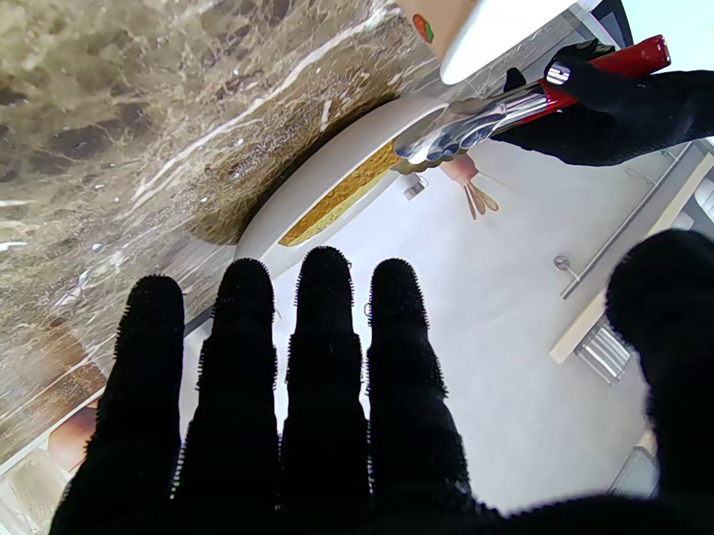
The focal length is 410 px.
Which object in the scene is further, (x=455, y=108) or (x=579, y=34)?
(x=579, y=34)

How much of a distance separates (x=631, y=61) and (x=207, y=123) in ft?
1.138

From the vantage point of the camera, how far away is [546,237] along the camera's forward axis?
2.590 feet

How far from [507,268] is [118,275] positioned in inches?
26.66

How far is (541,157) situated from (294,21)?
0.800m

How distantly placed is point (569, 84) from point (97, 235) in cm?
33.4

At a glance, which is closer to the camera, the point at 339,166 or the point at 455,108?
the point at 339,166

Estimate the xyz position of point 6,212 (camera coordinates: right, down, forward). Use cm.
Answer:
(-11.6, -1.8, 12.5)

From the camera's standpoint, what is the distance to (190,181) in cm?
19.9

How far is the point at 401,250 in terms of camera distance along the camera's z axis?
0.756 metres

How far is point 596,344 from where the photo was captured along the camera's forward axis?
73.2cm

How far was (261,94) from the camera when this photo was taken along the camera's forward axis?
0.179m

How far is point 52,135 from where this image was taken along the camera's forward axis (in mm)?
113

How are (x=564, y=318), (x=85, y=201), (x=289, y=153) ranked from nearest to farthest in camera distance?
1. (x=85, y=201)
2. (x=289, y=153)
3. (x=564, y=318)

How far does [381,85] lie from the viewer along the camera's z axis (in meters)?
0.282

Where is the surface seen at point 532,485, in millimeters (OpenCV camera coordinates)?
(279, 348, 670)

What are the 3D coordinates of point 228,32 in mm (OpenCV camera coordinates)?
(-43, -79, 132)

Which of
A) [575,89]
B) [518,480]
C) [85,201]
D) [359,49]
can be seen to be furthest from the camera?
[518,480]

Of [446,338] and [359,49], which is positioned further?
[446,338]

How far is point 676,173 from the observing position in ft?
2.813

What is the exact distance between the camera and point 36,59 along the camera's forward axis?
3.59 inches

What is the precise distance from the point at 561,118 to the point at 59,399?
1.768 ft

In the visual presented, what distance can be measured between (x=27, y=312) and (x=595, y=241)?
0.856m
